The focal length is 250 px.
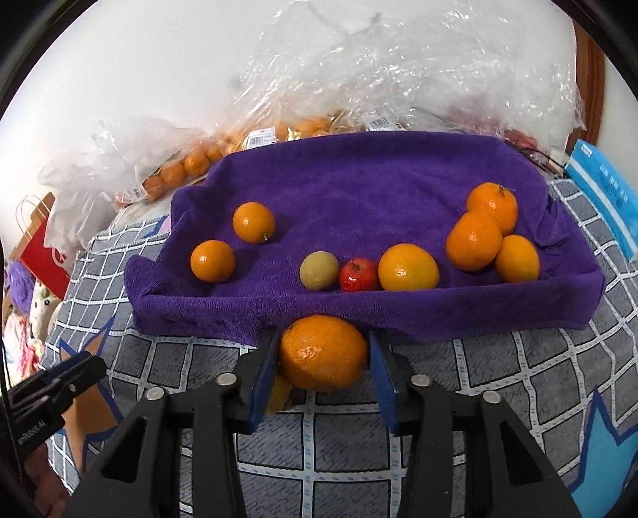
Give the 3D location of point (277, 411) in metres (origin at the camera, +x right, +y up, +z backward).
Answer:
(-0.024, -0.071, -0.109)

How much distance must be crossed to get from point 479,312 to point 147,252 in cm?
30.6

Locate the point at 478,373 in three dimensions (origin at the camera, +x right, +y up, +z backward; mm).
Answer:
(86, -57, -109)

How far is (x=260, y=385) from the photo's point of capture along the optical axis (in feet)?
0.251

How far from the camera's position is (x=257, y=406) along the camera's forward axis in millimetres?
70

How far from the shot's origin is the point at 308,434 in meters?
0.106

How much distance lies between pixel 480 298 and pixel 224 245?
0.164 meters

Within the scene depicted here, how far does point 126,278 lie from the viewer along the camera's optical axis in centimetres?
14.0

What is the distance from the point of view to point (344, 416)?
0.110 metres

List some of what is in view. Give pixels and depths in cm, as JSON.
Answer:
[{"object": "orange", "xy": [323, 352], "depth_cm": 9.8}, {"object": "purple towel", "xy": [359, 179], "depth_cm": 23.0}]

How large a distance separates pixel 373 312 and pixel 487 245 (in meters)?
0.083

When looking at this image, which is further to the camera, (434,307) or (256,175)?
(256,175)

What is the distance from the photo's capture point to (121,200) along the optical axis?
290 millimetres

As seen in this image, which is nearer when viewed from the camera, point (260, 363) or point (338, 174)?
point (260, 363)

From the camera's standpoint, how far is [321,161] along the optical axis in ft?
0.810

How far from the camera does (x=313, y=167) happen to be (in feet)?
0.814

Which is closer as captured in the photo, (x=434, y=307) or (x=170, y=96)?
(x=434, y=307)
